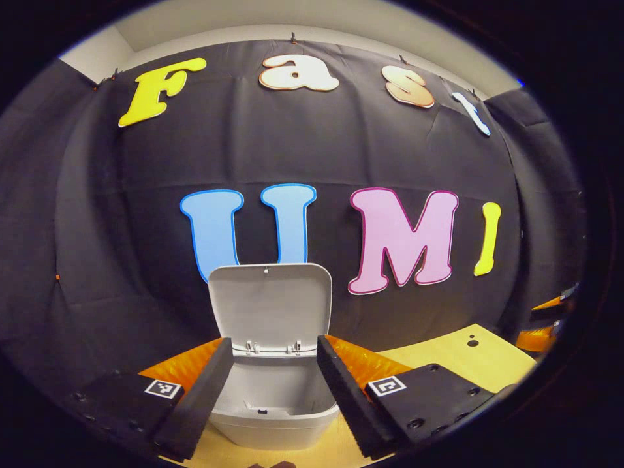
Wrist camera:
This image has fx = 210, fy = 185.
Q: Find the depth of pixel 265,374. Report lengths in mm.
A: The depth is 337mm.
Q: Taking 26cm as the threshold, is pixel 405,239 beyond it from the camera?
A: yes
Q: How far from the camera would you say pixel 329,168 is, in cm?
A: I'd estimate 50.8cm.
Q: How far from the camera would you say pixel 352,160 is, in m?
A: 0.511m.
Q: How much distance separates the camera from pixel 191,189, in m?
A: The camera is 0.455m from pixel 191,189.
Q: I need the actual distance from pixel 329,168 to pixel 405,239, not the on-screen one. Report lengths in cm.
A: Best guess: 29.3cm.
